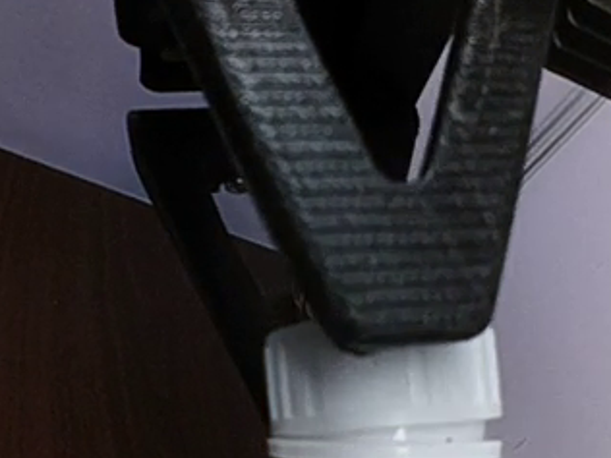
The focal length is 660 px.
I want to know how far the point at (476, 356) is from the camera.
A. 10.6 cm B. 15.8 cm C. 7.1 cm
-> C
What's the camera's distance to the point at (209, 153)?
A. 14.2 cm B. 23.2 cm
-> A
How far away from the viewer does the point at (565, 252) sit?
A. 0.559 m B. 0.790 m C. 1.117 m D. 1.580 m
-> B
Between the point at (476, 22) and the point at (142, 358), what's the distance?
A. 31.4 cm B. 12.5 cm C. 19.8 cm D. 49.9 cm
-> D
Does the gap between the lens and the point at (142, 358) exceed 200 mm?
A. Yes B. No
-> A
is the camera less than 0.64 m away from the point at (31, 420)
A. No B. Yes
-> B
